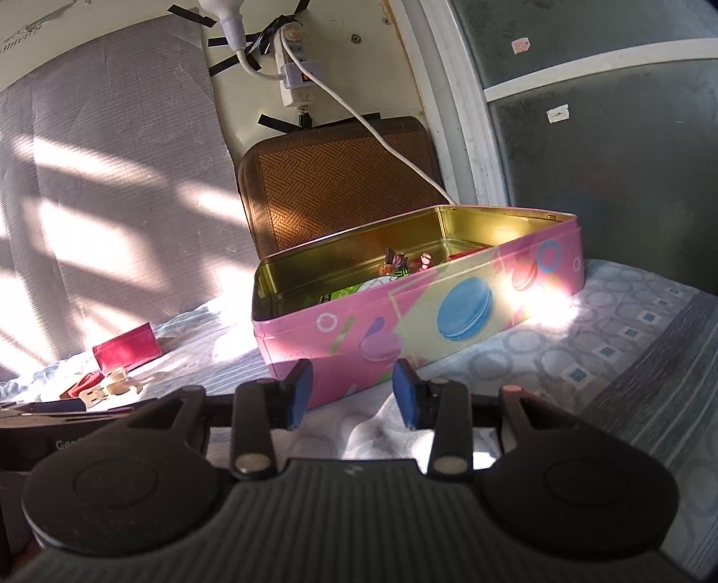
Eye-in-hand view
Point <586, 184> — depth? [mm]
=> 360
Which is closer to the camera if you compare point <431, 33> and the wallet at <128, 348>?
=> wallet at <128, 348>
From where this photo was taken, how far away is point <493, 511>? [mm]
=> 42
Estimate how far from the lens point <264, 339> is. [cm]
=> 21.3
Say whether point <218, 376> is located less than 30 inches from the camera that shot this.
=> yes
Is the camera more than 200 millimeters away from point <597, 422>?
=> no
